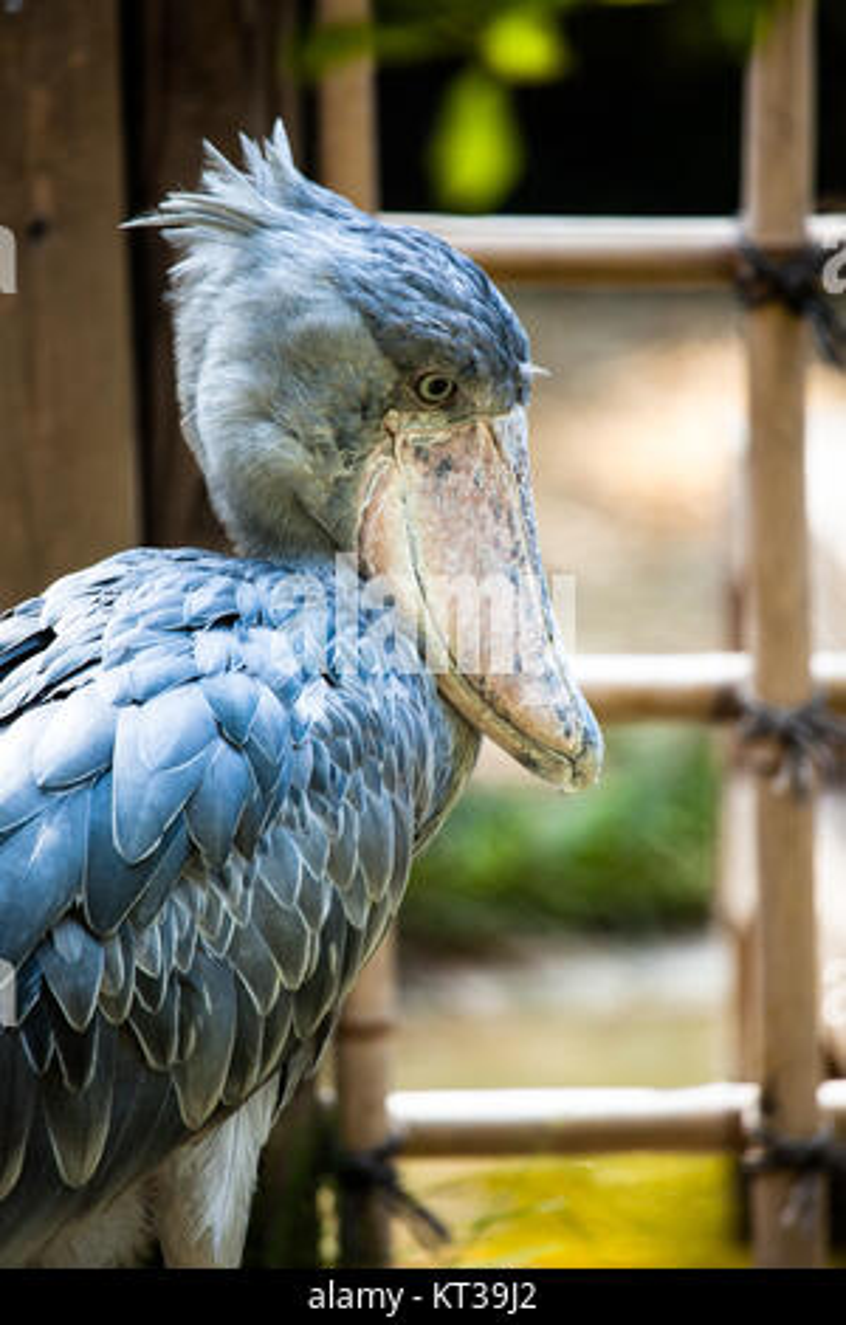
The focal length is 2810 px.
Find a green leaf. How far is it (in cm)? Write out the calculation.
Pixel: (475, 145)
Endpoints: (469, 210), (477, 69)
Size in pixels = sqrt((477 - 469)^2 + (210 - 69)^2) = 141 px
Actual size ≈ 7.0 cm
Depth = focal length * actual size / size in pixels = 2810 * 7.0 / 141 = 139.5 cm
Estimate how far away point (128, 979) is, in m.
1.83
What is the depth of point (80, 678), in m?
1.90
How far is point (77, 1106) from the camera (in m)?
1.84
